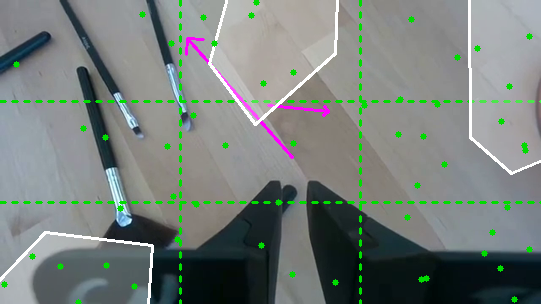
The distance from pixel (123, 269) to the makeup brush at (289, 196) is 14.4 cm.
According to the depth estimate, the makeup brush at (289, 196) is 17.4 cm from the camera.
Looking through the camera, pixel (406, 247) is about 6.0 cm away.
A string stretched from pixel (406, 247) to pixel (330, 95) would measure 14.5 cm.
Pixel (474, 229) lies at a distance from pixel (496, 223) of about 1.4 cm.
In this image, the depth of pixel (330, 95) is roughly 19.1 cm.
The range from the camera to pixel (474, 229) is 16.7 cm.
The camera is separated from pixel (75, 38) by 21.5 cm.
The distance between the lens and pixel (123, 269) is 3.4 cm.
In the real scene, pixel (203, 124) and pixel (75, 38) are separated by 13.0 cm, point to point.
